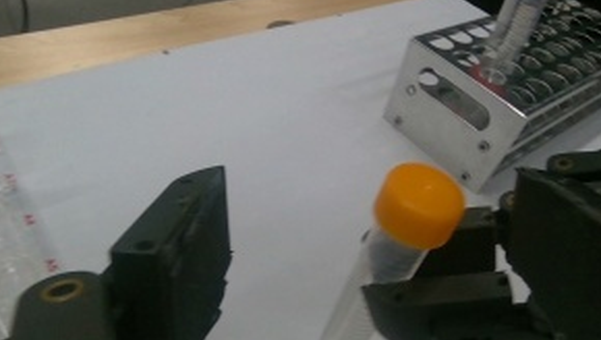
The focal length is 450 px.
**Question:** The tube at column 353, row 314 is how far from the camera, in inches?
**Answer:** 5.4 inches

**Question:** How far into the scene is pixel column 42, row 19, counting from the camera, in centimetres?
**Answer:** 162.7 centimetres

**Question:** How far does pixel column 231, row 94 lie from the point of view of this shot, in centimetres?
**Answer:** 36.4 centimetres

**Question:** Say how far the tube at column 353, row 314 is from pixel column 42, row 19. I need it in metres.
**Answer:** 1.835 metres

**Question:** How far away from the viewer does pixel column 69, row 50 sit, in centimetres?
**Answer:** 40.7 centimetres

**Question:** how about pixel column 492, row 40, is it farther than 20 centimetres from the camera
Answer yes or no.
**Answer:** yes

